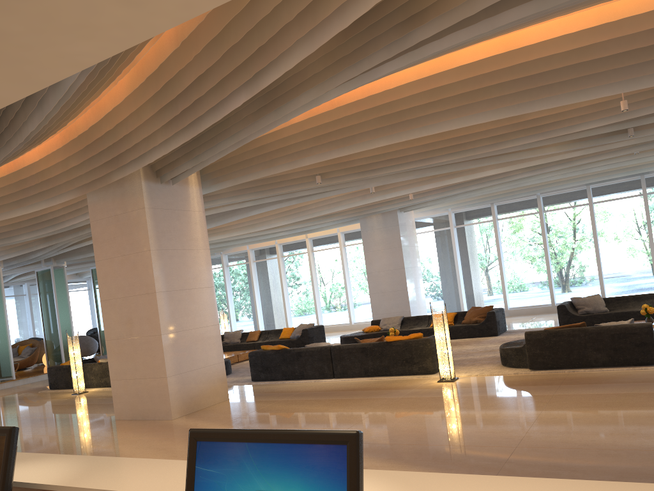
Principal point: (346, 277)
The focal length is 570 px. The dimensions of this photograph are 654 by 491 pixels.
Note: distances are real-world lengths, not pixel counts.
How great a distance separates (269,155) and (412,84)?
265cm

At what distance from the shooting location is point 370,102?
7297mm

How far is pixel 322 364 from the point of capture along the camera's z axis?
10.0 metres

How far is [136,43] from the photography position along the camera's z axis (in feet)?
6.87

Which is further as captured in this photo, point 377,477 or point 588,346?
point 588,346

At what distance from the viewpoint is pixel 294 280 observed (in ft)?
70.2

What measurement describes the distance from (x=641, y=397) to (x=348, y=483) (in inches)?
229

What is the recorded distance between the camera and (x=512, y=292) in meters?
17.5

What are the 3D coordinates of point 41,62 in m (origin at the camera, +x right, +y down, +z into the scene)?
(-1.15, -0.82, 2.14)

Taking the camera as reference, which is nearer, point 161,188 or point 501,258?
point 161,188

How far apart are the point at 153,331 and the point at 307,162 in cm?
341

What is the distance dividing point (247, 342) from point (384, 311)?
4.17 metres

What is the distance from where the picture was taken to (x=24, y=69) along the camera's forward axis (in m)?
2.18

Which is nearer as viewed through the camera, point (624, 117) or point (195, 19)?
point (195, 19)

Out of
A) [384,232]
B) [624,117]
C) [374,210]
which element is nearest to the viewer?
[624,117]

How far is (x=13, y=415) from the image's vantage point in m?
10.7

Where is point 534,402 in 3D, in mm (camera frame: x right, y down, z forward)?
(2153, 1419, 6478)

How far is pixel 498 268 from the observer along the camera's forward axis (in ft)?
58.0

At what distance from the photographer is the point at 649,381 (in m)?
6.75

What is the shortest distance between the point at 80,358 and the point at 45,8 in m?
12.2

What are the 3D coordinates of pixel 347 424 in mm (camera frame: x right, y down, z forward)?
(6, 1707, 6603)

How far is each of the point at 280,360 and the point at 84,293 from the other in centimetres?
1965

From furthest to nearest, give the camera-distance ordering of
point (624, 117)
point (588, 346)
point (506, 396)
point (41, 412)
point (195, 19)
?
point (41, 412) → point (624, 117) → point (588, 346) → point (506, 396) → point (195, 19)
